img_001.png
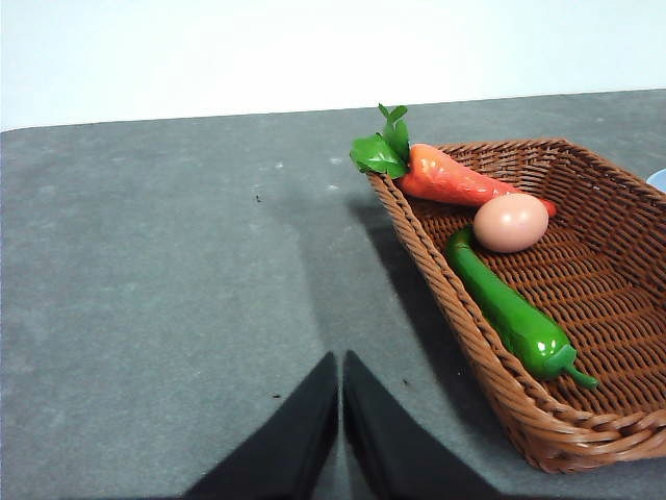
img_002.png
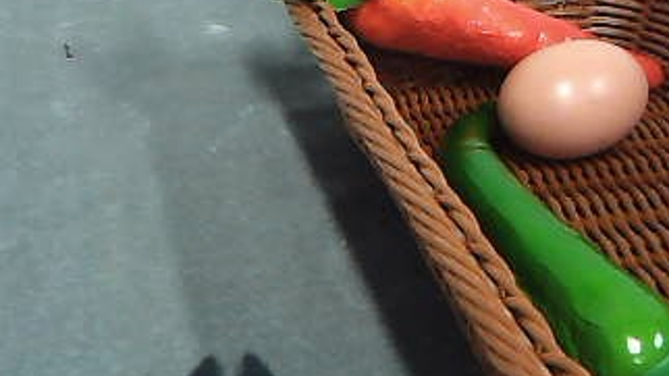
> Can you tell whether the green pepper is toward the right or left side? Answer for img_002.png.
right
